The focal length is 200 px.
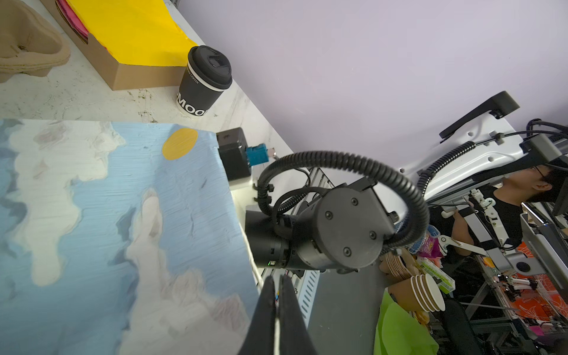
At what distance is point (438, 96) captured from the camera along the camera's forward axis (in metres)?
0.54

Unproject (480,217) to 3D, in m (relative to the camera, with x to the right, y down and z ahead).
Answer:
(0.604, 0.119, 0.596)

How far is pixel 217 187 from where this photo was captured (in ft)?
0.48

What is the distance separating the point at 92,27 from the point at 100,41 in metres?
0.03

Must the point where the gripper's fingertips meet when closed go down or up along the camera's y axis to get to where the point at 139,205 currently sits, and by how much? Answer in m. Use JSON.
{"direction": "up", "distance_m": 0.030}

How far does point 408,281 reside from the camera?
60.3cm

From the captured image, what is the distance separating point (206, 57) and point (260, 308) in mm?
409

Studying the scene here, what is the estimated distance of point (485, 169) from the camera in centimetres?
25.4

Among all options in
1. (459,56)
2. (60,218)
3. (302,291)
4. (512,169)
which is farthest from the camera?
(459,56)

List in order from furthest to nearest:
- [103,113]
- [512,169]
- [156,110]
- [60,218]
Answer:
[156,110] > [103,113] > [512,169] > [60,218]

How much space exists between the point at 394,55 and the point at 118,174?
25.73 inches

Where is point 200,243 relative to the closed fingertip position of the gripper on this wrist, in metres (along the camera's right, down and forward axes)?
(-0.052, -0.008, 0.041)

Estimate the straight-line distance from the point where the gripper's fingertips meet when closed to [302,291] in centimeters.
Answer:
37.7

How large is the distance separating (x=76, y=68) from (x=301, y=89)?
1.752 ft

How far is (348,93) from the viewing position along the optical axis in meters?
0.62

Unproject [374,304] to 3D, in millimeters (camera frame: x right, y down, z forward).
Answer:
(277, 350, 575)

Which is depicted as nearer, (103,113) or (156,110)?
(103,113)

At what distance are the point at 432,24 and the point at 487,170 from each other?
0.42 m

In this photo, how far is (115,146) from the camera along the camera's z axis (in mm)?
157

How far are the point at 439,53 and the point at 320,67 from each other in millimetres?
298

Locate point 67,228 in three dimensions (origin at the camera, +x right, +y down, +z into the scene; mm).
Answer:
(-133, 32, 125)

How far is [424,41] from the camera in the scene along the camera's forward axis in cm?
50.3

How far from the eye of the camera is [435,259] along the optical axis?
796 mm

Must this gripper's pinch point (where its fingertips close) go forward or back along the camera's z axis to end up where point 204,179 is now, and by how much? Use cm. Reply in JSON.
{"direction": "forward", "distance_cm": 5.5}

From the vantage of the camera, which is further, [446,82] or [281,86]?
[281,86]

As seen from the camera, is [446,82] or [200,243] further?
[446,82]

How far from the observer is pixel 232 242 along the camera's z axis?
0.439ft
